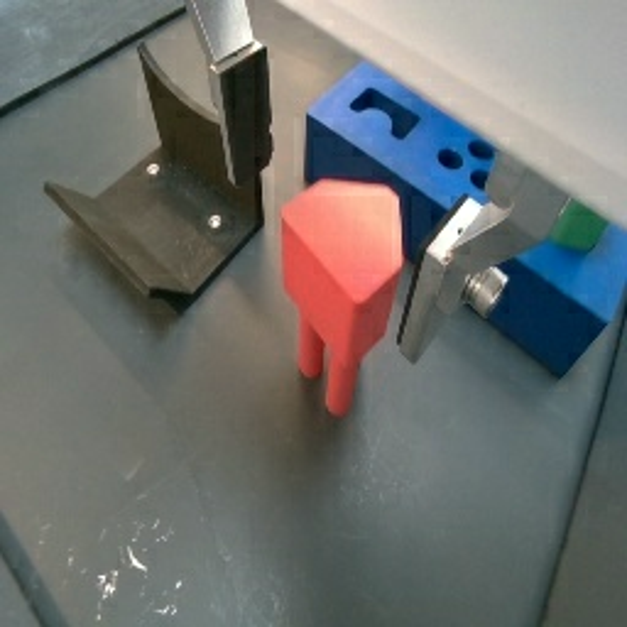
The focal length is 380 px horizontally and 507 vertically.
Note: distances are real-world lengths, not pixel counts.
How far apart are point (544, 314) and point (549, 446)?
0.200ft

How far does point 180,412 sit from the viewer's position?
0.239 meters

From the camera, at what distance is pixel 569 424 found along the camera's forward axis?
0.782 ft

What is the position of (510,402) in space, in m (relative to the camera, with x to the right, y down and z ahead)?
(0.132, 0.043, 0.245)

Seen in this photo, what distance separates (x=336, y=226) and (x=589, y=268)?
17.0 centimetres

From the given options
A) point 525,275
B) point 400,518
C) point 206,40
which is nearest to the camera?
point 206,40

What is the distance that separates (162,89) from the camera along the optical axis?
29.6cm

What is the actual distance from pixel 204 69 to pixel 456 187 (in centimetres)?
29.8

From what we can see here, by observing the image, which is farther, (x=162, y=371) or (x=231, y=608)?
(x=162, y=371)

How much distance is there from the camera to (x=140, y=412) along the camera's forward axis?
9.36 inches

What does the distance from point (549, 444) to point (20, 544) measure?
1.004ft

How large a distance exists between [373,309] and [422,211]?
0.416 feet

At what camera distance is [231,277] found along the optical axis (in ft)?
0.942

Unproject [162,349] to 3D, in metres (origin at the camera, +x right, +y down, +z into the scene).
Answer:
(-0.097, 0.018, 0.258)

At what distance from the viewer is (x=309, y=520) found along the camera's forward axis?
211 mm

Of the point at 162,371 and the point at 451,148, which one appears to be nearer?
the point at 162,371

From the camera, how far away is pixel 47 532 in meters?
0.206

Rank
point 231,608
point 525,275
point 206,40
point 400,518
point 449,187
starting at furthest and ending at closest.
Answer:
point 449,187
point 525,275
point 400,518
point 231,608
point 206,40

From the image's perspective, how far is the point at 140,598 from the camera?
0.193 m

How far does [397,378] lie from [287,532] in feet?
0.331

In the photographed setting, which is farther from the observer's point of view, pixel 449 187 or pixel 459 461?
pixel 449 187

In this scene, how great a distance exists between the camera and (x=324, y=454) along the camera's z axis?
0.228 metres

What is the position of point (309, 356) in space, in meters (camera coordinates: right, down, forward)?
(0.002, 0.020, 0.237)
